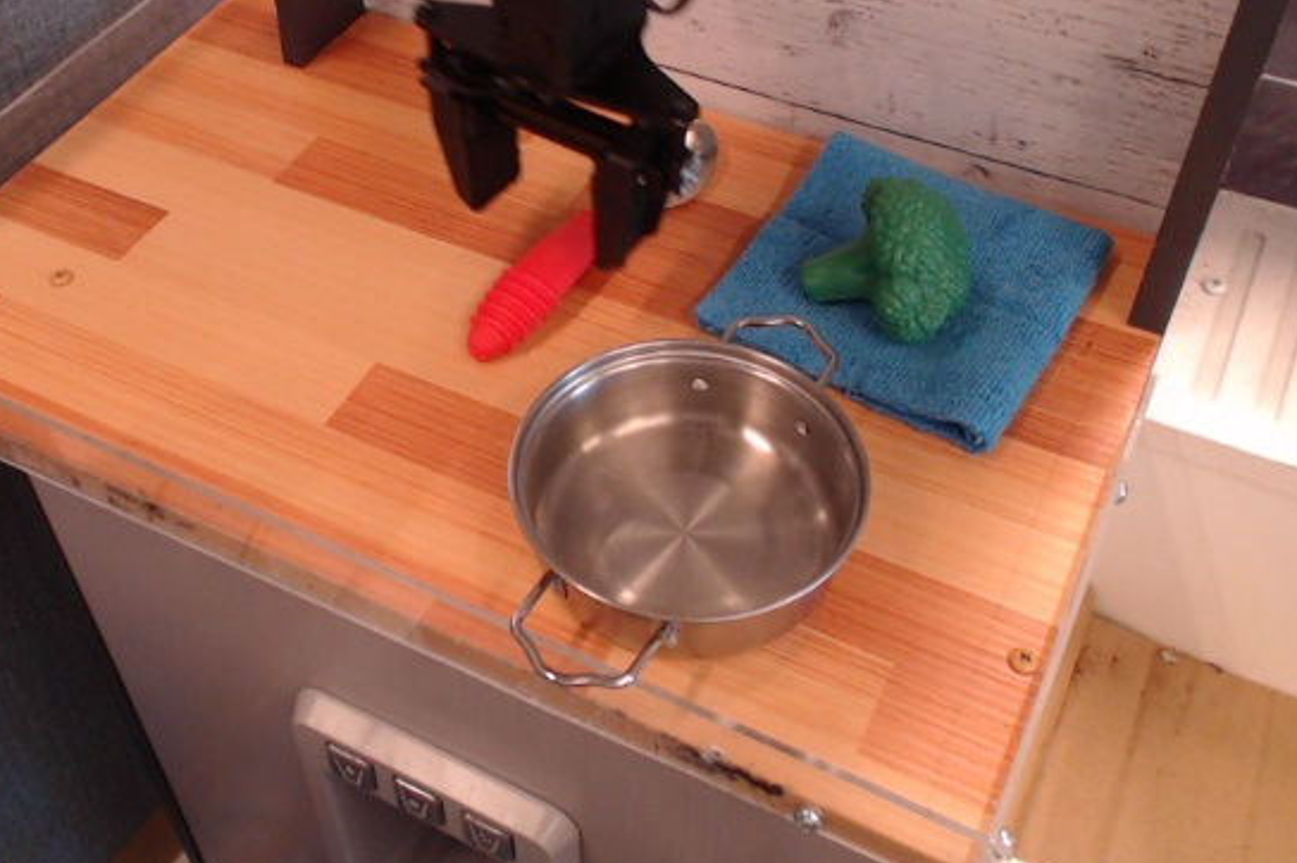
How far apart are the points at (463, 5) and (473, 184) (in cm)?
6.0
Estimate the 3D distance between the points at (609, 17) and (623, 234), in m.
0.066
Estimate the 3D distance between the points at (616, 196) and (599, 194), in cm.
0.6
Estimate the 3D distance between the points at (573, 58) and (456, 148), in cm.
6.5
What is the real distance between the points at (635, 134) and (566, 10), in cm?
4.4
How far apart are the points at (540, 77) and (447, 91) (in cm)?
3.9
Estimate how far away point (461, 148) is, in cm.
47.0
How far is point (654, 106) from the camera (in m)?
0.422
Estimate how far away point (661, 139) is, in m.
0.434
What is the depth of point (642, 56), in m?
0.439
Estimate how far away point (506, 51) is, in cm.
43.3
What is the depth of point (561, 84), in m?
0.428
